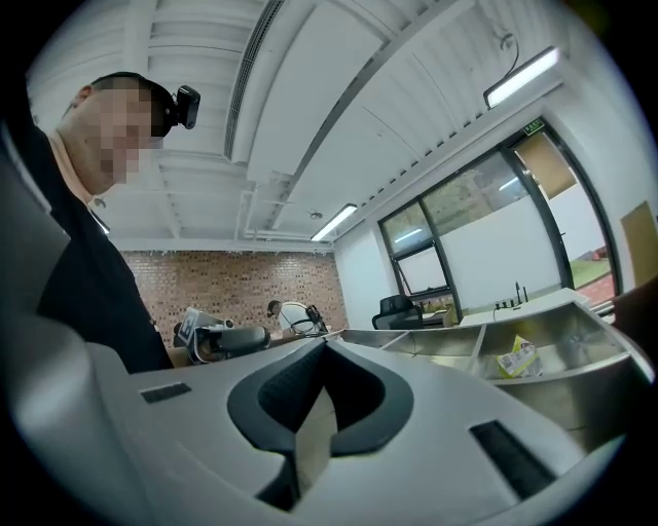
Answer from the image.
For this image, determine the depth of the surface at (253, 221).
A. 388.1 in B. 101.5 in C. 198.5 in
B
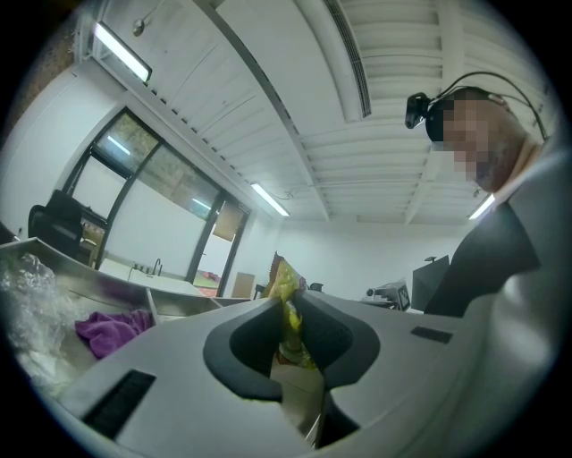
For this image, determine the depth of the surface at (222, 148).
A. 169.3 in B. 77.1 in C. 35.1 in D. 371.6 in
B
